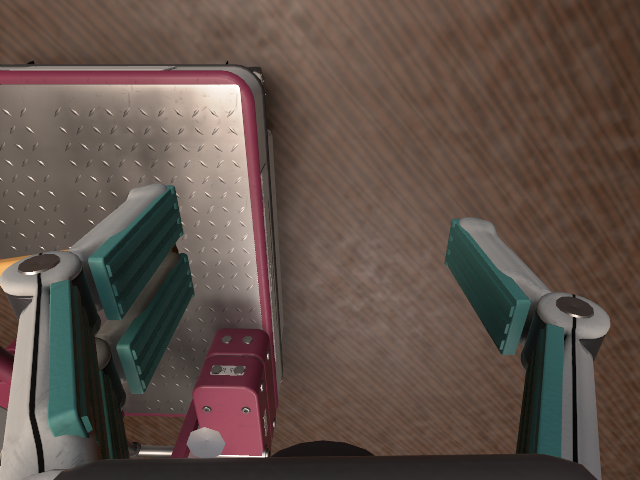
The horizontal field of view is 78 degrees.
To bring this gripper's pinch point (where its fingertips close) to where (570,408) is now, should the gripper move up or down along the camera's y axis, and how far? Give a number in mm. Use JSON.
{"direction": "down", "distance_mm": 24}

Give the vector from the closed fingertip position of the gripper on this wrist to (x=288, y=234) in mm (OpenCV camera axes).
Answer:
(-79, -19, 864)

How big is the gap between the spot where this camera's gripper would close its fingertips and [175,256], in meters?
0.050

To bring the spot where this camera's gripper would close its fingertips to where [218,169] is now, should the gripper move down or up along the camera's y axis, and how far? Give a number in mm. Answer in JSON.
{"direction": "up", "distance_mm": 125}

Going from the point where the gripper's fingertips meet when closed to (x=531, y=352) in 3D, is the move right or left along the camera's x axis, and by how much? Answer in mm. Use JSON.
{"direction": "right", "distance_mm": 53}

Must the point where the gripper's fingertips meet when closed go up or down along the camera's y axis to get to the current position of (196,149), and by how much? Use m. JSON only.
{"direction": "up", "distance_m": 0.155}

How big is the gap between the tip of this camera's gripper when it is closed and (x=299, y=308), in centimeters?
99.4

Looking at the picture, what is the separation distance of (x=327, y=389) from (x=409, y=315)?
14.94 inches

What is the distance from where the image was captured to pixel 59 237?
0.743m

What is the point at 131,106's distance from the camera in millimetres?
625

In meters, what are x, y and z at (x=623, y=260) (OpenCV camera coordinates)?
(0.771, 0.052, 1.004)

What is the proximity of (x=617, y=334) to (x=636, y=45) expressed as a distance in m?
0.766

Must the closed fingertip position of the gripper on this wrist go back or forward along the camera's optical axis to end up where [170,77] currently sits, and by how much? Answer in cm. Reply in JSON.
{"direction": "forward", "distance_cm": 47.2}

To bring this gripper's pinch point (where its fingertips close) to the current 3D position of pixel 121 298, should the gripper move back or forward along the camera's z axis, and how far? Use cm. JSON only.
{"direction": "back", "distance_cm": 3.6}

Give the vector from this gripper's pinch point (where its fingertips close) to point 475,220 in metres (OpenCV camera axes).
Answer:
(0.053, -0.012, 0.000)

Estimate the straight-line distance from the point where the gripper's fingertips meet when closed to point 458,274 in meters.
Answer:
0.047

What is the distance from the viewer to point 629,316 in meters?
1.087

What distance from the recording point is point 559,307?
92mm

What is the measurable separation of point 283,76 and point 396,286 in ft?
1.950

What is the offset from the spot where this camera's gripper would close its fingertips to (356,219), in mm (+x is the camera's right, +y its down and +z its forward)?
(91, -56, 839)
